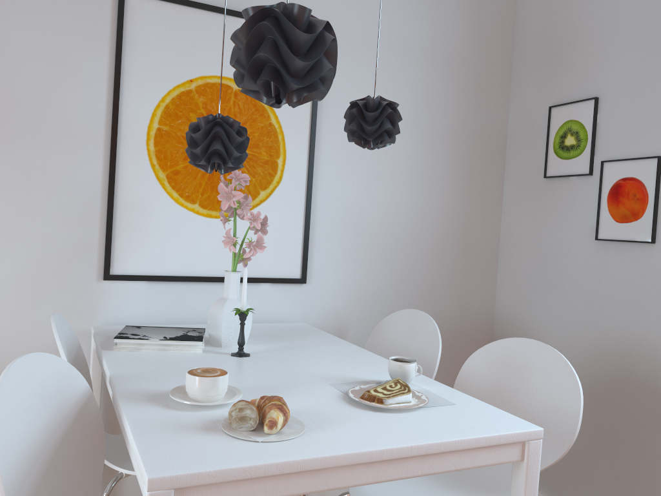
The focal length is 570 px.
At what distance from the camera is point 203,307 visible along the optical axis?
2.23 meters

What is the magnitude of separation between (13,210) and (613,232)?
7.31 feet

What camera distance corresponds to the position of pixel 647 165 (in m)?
2.15

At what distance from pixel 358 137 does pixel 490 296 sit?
1.48 meters

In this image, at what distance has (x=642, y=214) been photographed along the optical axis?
2.15 m

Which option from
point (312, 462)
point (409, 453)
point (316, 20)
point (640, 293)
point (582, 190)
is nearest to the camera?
point (312, 462)

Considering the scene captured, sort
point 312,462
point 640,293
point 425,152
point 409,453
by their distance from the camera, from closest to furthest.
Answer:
point 312,462 → point 409,453 → point 640,293 → point 425,152

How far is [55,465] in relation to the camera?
119 centimetres

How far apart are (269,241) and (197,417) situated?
1211 millimetres

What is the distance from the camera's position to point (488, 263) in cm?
282

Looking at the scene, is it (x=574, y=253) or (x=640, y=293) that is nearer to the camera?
(x=640, y=293)

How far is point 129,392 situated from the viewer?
51.1 inches

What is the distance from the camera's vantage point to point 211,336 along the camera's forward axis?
6.05ft

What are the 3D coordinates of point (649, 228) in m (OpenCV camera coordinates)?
(1.25, -0.05, 2.13)

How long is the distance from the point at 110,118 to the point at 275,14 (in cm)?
85

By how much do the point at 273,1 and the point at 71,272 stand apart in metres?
1.30

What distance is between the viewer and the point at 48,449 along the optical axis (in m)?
1.18

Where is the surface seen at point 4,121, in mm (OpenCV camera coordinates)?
(-1034, -401, 1913)

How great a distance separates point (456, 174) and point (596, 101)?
657 millimetres

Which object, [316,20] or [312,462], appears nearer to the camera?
[312,462]

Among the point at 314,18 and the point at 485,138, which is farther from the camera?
the point at 485,138

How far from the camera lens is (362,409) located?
128 cm

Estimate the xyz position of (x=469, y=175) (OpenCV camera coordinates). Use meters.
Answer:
(0.75, -0.32, 2.74)
